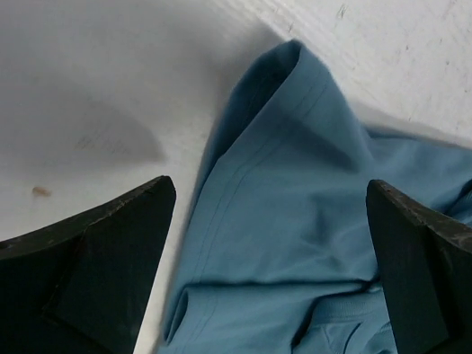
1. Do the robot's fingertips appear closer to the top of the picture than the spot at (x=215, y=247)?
yes
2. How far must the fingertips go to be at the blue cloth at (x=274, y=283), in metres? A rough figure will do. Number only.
0.11
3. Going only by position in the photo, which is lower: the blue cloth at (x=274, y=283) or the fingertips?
the blue cloth at (x=274, y=283)
